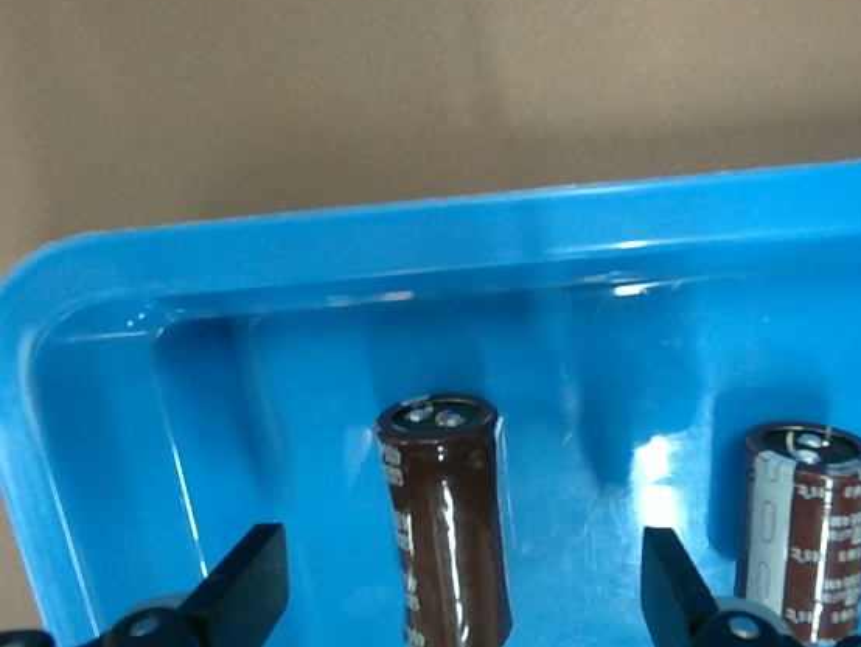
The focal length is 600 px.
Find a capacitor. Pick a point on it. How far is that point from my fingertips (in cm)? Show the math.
Where the fingertips would meet: at (464, 559), depth ~ 16.4 cm
Capacitor: at (440, 440), depth ~ 13.2 cm
Ahead = object depth - fingertip depth = 13.2 - 16.4 = -3.2 cm
Right of the fingertips ~ -0.3 cm
Down from the fingertips ~ -3.8 cm
Distance = sqrt(ahead**2 + right**2 + down**2) = sqrt((-3.2)**2 + (-0.3)**2 + (-3.8)**2) = 5.0 cm
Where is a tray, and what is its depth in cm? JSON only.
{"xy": [198, 375], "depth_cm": 15.8}
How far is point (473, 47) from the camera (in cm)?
14.1
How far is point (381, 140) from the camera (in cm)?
14.6
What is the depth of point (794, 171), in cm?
11.5
